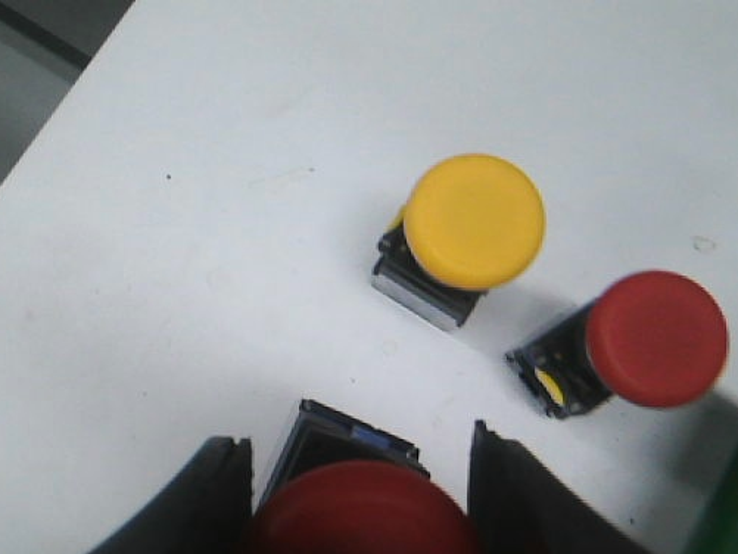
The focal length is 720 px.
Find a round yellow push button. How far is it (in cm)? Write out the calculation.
Position in the image: (475, 220)
Endpoints: (404, 222), (544, 222)
Apparent size = 544 - 404 = 140 px
Real size ~ 3.8 cm
Depth = focal length * real size / apparent size = 720 * 3.8 / 140 = 19.5 cm
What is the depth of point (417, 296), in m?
0.241
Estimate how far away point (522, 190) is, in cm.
19.5
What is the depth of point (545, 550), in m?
0.089
